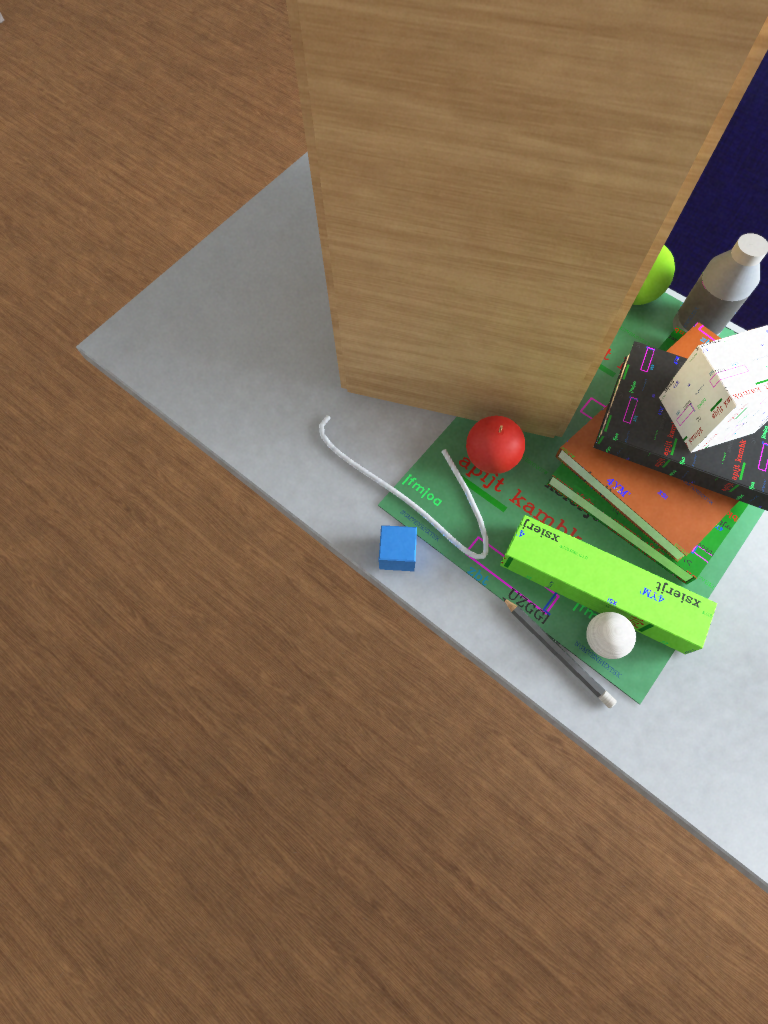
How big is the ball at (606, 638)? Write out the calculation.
Physical size ≈ 4.1 cm
Edges: (594, 651), (627, 619)
Size in the image = √((627 − 594)² + (651 − 619)²) = 46 px
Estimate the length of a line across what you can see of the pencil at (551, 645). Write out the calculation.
Physical size ≈ 13.7 cm
Edges: (502, 597), (613, 705)
Size in the image = √((613 − 502)² + (705 − 597)²) = 155 px
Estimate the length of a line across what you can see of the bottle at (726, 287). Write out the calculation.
Physical size ≈ 5.2 cm
Edges: (703, 272), (745, 300)
Size in the image = √((745 − 703)² + (300 − 272)²) = 50 px
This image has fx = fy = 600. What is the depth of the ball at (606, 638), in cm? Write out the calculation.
Distance = focal length × physical size ÷ size in the image = 600 × 4.1 ÷ 46 = 53.5 cm
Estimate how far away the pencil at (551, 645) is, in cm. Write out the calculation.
Distance = focal length × physical size ÷ size in the image = 600 × 13.7 ÷ 155 = 53.0 cm
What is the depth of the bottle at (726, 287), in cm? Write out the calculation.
Distance = focal length × physical size ÷ size in the image = 600 × 5.2 ÷ 50 = 62.4 cm
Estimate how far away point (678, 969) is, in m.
1.260
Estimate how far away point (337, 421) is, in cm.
67.5
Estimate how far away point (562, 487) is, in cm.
62.6
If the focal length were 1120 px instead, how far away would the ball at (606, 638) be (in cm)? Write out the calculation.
Distance = focal length × physical size ÷ size in the image = 1120 × 4.1 ÷ 46 = 99.8 cm
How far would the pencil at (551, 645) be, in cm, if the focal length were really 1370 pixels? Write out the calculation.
Distance = focal length × physical size ÷ size in the image = 1370 × 13.7 ÷ 155 = 121.1 cm
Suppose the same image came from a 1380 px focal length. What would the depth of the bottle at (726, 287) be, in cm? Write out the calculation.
Distance = focal length × physical size ÷ size in the image = 1380 × 5.2 ÷ 50 = 143.5 cm
